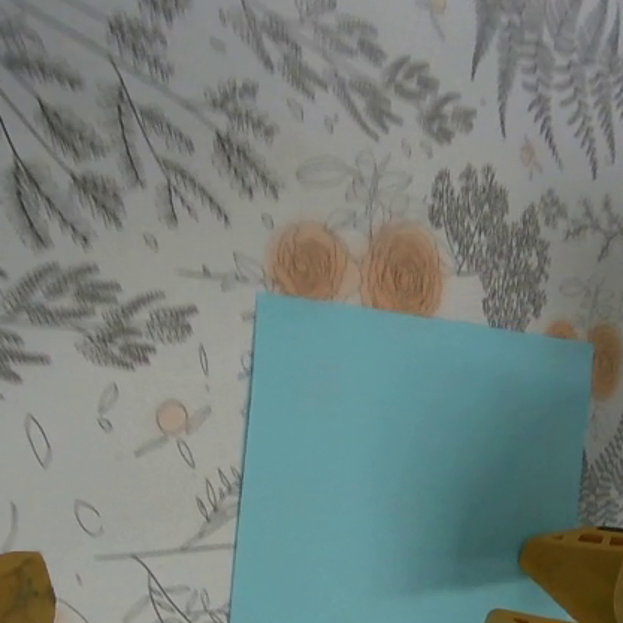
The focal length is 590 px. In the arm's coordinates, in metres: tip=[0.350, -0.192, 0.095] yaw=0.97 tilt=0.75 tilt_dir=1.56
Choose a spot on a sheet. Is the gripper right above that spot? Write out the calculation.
Sheet: at (402, 463)
Spot straight below the gripper: (144, 476)
Offset right in the picture ≈ 0.098 m
Offset up in the picture ≈ -0.013 m, after correcting for the viewing angle (in raw pixels, the point is above the landing spot)
Picture right, in the arm's axes = (cos(yaw), sin(yaw)) = (cos(0.97), sin(0.97)) = (0.565, 0.825)
Picture up, in the arm's axes = (-sin(yaw), cos(yaw)) = (-0.825, 0.565)
Move = offset right × picture right + offset up × picture up = 0.098 × (0.565, 0.825) + (-0.013) × (-0.825, 0.565) = (0.066, 0.074) m
Goal = tip + move = (0.350, -0.192) + (0.066, 0.074) = (0.416, -0.118) m
Length of the move = √(0.066² + 0.074²) = 0.099 m
Lined up (within 0.02 m)? 0.099 ≥ 0.02, so no
